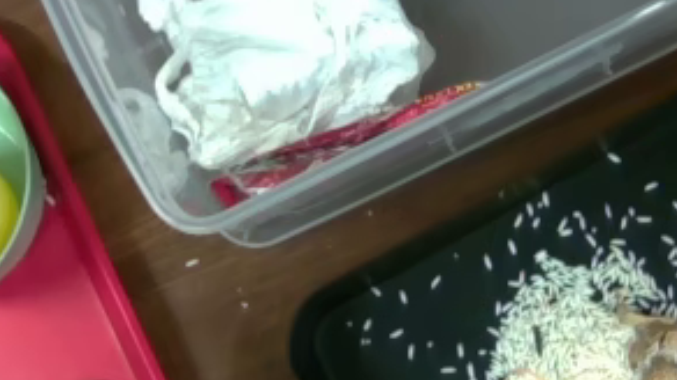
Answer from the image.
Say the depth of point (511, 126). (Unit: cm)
approximately 35.5 centimetres
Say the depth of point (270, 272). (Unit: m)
approximately 0.351 metres
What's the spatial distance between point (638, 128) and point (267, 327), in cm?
approximately 19.7 centimetres
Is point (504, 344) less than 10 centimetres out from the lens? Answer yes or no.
no
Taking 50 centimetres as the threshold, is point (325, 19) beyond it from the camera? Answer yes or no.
no
